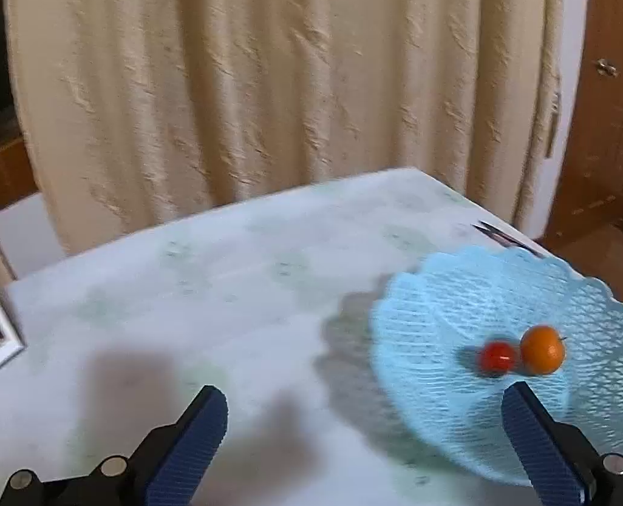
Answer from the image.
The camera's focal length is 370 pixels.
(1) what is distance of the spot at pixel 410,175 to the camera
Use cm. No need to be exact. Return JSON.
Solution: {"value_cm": 56}
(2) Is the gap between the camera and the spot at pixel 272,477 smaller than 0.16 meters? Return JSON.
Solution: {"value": false}
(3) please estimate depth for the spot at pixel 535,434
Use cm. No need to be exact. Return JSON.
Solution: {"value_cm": 8}
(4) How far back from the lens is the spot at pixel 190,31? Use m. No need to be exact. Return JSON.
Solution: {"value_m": 0.54}
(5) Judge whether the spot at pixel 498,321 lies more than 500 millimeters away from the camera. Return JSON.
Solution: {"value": false}
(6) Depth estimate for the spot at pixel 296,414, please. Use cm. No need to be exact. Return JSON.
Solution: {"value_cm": 25}
